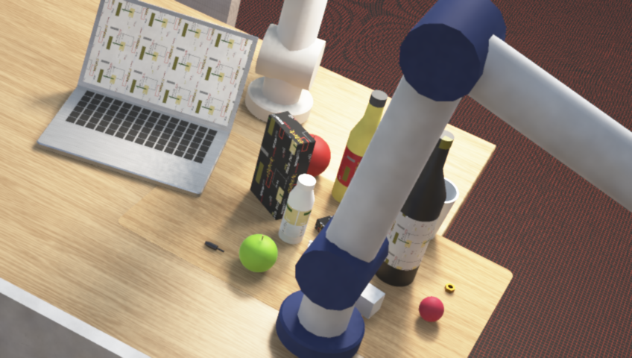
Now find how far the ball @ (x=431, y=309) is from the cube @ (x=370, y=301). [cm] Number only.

11

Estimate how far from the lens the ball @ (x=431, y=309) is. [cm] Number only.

182

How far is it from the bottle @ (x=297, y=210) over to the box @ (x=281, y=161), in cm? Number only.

9

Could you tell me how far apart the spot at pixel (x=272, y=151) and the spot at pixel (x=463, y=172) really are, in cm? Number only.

48

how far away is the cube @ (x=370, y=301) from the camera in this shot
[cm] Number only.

180

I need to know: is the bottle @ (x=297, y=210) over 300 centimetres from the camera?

No.

